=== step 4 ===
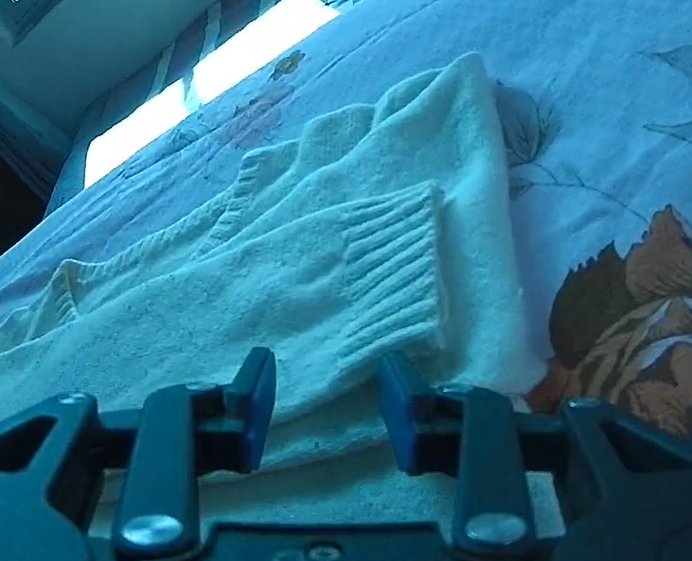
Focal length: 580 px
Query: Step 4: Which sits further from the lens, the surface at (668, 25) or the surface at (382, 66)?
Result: The surface at (382, 66)
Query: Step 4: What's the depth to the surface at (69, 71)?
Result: 1.82m
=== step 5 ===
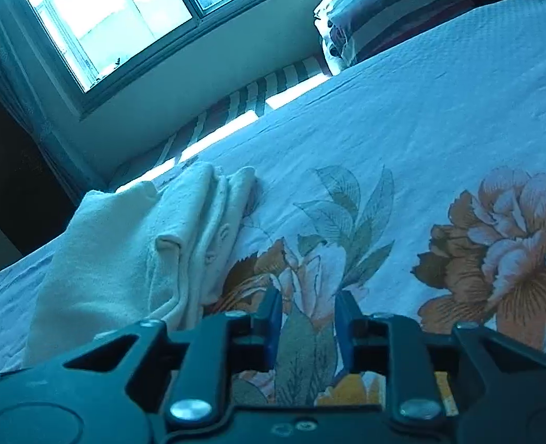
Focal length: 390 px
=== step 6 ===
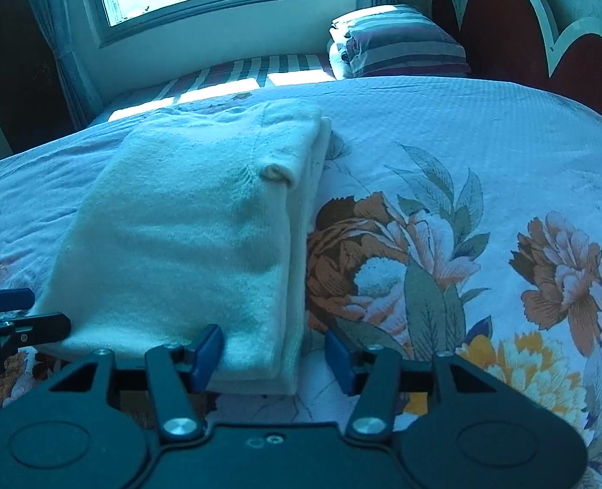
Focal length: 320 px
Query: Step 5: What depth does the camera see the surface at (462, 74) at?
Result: 0.31m
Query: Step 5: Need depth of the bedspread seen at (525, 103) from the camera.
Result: 0.24m
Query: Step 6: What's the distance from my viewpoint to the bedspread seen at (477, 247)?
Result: 0.19m
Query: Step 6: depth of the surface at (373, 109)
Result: 0.35m
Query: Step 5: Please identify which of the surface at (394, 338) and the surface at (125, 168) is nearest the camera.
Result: The surface at (394, 338)
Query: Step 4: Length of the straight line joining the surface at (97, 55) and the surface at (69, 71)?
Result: 0.13m
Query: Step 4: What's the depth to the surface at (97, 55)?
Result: 1.80m
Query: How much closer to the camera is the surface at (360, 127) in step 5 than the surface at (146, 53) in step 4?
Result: 1.49m
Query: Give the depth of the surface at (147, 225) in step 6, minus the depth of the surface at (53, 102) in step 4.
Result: -1.72m
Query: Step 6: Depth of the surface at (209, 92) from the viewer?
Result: 1.35m
